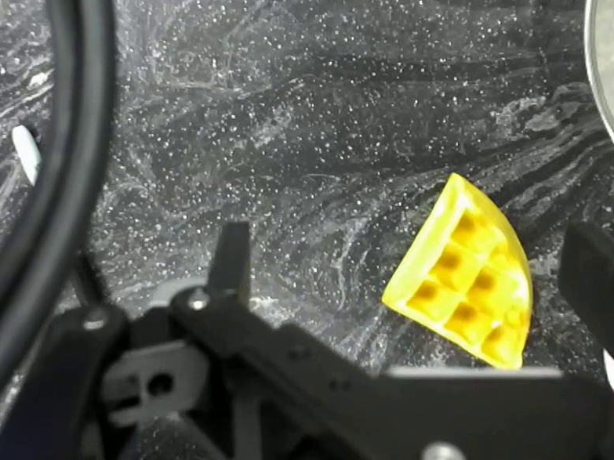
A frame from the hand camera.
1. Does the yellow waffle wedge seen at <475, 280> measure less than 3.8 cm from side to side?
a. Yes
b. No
b
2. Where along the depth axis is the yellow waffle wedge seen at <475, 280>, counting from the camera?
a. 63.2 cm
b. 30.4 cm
b
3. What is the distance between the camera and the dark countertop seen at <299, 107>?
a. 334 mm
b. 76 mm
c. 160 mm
a
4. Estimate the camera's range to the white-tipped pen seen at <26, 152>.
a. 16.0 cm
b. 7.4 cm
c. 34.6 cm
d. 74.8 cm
c
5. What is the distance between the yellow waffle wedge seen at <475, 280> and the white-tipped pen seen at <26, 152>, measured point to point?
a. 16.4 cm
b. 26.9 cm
b
